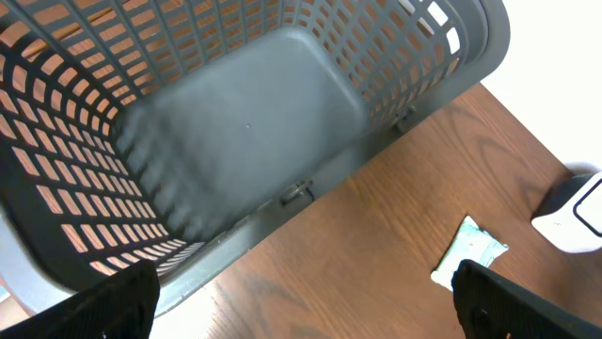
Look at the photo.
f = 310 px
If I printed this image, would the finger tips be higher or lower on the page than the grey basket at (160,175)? lower
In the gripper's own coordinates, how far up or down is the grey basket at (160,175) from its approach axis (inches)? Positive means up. -5.5
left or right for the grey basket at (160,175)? left
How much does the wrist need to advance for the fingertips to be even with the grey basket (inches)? 13.3
